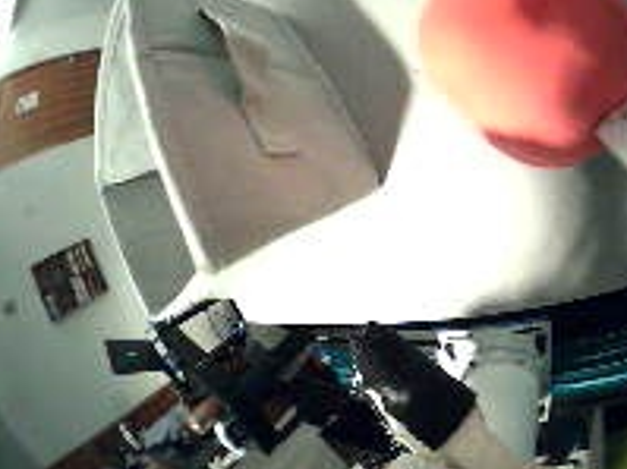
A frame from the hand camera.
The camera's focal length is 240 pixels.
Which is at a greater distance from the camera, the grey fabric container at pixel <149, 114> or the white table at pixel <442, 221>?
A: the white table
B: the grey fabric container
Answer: A
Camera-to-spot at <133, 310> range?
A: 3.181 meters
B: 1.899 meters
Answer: B
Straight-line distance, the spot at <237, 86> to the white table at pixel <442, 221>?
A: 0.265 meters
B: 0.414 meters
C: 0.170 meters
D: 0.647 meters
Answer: C
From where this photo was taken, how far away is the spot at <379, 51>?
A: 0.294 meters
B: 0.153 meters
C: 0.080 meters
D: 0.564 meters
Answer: B
